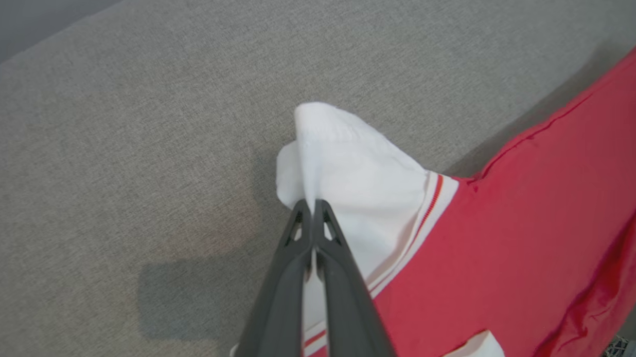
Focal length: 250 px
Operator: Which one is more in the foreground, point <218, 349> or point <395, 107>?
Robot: point <218, 349>
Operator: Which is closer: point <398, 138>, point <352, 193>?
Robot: point <352, 193>
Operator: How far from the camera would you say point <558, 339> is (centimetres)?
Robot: 16.9
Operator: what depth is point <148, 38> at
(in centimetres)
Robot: 15.6
